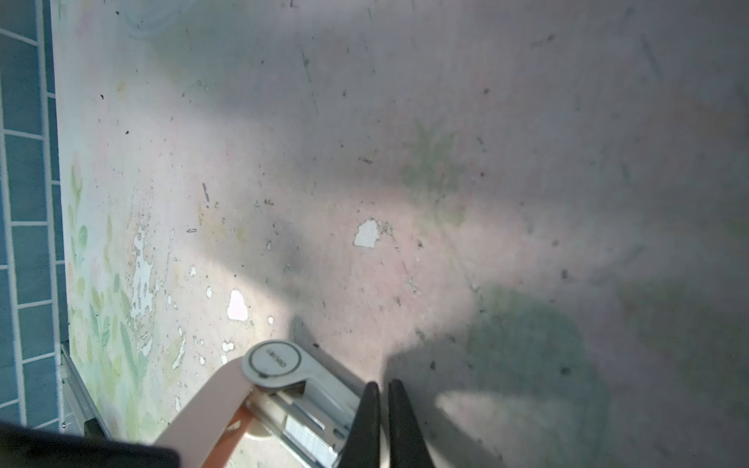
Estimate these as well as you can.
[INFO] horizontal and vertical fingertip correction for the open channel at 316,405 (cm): left by 2.3, down by 0.8
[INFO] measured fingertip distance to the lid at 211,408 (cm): 5.5
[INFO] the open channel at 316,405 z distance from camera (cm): 9.9
